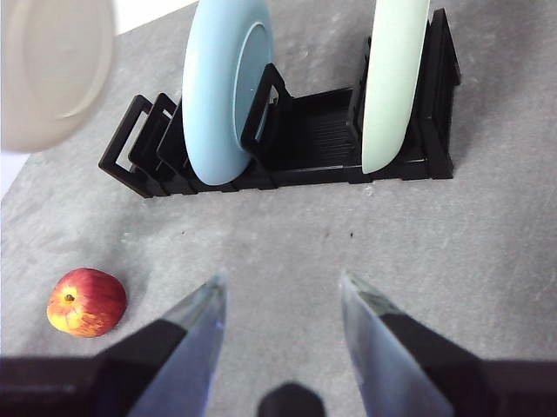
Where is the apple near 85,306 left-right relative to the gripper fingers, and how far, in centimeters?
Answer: About 20.4cm left.
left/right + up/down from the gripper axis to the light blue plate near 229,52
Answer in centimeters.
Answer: Move 4.3cm left and 7.4cm up.
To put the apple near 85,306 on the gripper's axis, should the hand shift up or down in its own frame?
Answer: Shift down.
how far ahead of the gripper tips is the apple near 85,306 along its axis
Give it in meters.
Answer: Approx. 0.225m.
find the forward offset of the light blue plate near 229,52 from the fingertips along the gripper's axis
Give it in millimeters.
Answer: 211mm in the pointing direction.
